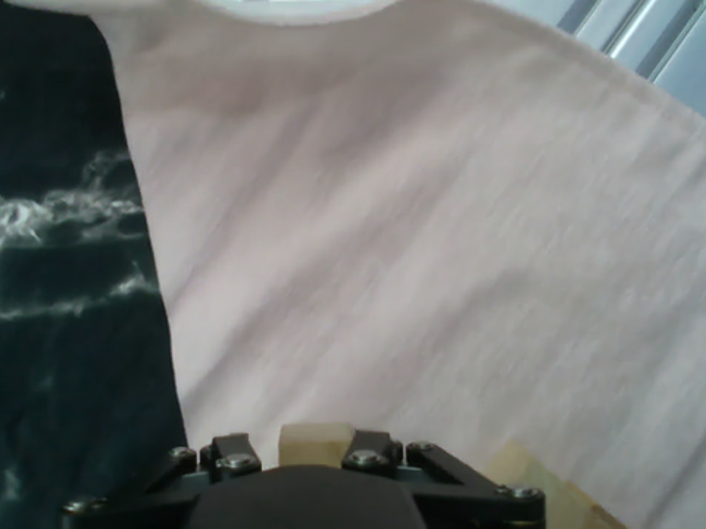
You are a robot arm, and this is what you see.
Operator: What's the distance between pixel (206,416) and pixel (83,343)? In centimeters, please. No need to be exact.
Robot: 6 centimeters.
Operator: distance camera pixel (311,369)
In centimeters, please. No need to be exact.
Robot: 29 centimeters.
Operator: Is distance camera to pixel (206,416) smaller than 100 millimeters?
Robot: Nope.
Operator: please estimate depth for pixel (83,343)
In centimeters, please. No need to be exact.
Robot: 28 centimeters.
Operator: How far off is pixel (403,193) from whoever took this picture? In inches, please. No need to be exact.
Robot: 11 inches.
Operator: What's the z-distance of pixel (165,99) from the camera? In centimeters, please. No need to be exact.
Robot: 29 centimeters.
